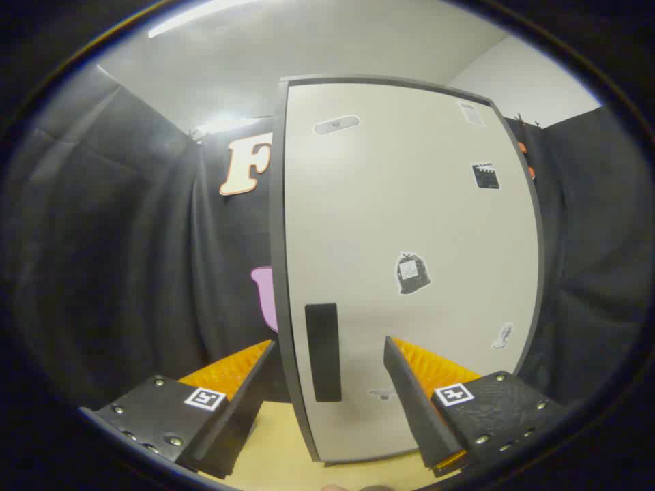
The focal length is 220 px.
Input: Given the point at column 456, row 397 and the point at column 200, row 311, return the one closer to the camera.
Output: point at column 456, row 397
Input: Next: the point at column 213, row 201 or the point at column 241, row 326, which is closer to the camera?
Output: point at column 241, row 326
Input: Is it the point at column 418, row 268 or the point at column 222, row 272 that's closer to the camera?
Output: point at column 418, row 268
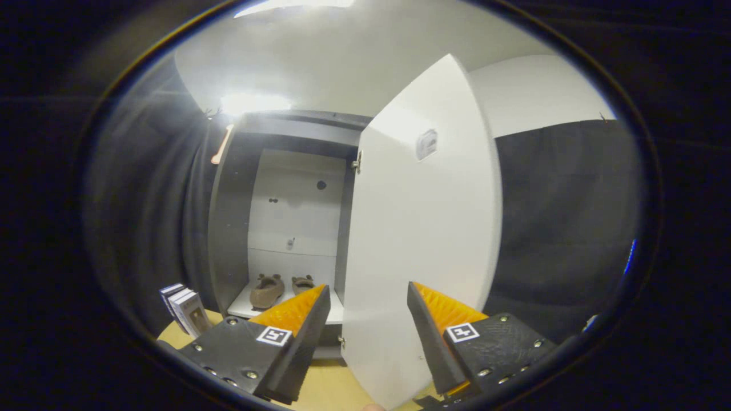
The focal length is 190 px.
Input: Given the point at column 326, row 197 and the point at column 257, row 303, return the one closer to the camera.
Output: point at column 257, row 303
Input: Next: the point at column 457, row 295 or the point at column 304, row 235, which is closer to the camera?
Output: point at column 457, row 295
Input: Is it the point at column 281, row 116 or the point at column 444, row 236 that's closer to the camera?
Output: point at column 444, row 236
